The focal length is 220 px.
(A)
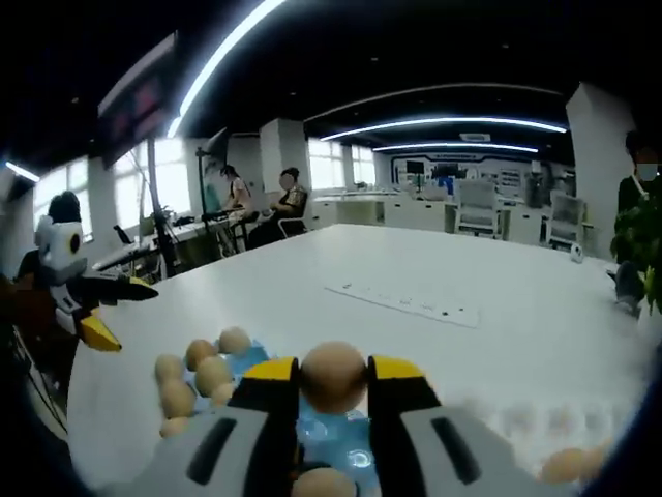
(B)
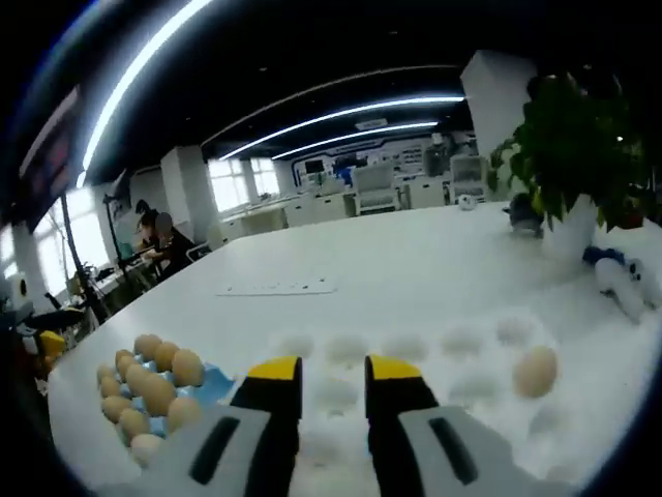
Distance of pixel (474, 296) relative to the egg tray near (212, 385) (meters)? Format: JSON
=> {"answer_m": 0.3}
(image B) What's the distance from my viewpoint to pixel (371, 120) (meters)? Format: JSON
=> {"answer_m": 5.1}
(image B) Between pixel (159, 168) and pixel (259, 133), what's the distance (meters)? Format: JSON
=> {"answer_m": 2.5}
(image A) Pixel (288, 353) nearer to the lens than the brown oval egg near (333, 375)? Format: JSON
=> {"answer": false}
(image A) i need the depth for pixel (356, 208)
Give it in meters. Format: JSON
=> {"answer_m": 3.4}
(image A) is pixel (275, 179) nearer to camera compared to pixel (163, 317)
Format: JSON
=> {"answer": false}
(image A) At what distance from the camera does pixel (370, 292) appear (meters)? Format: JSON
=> {"answer_m": 0.4}
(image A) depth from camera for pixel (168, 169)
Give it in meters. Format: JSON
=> {"answer_m": 3.0}
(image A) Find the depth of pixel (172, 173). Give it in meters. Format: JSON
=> {"answer_m": 3.1}
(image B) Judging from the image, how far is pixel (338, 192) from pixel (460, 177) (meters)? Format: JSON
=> {"answer_m": 1.5}
